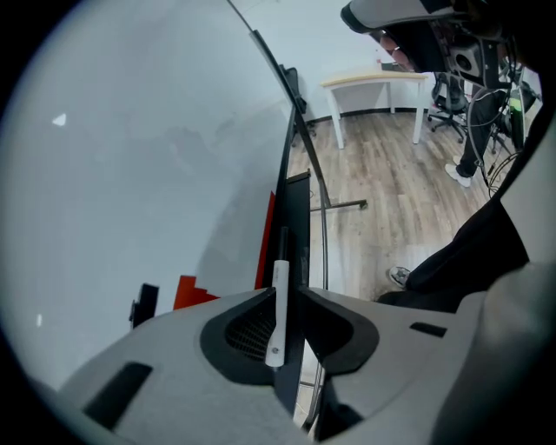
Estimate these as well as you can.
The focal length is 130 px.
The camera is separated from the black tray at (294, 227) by 163 mm.
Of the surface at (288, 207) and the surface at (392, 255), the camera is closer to the surface at (288, 207).
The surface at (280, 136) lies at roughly 240 mm from the camera.
